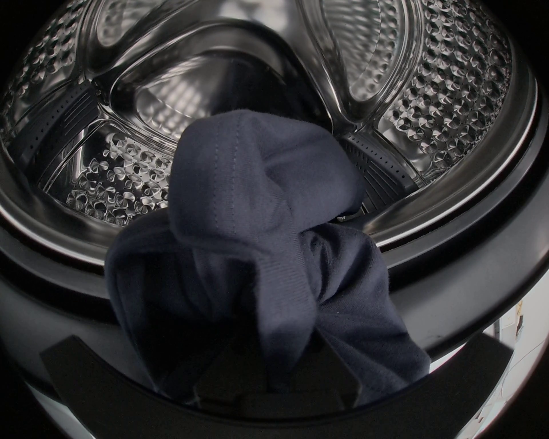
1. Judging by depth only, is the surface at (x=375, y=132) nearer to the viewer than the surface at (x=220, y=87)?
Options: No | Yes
No
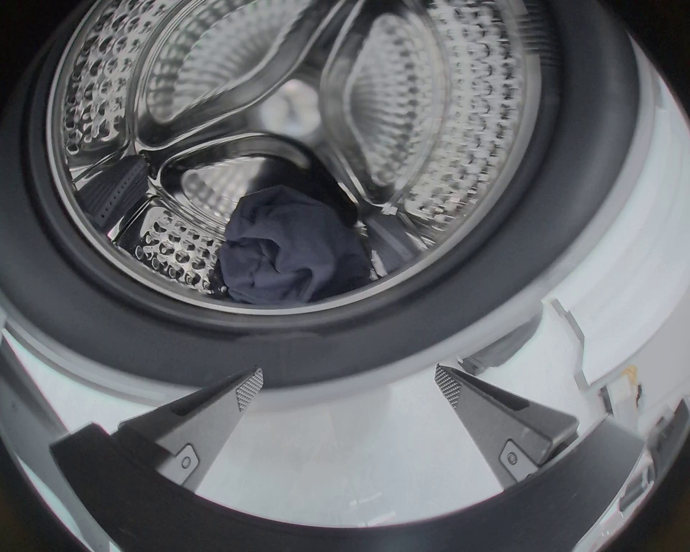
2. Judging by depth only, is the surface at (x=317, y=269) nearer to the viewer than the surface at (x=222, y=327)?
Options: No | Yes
No
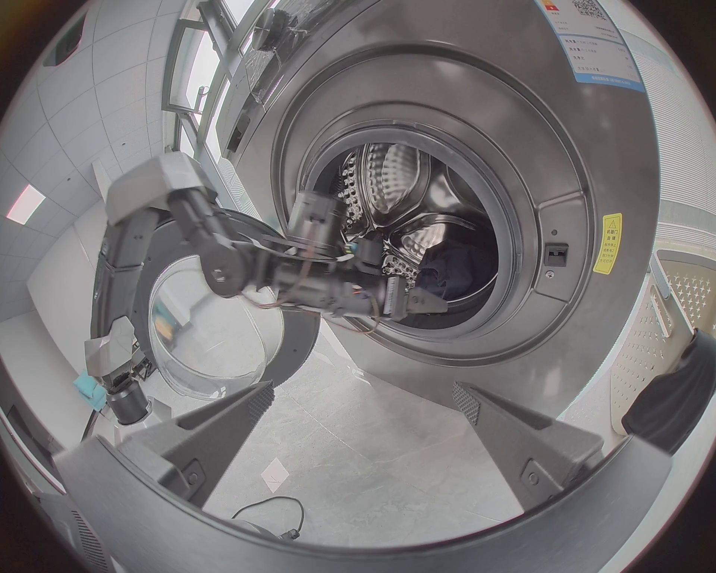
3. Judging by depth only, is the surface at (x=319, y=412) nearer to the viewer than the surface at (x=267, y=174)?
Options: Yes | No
No
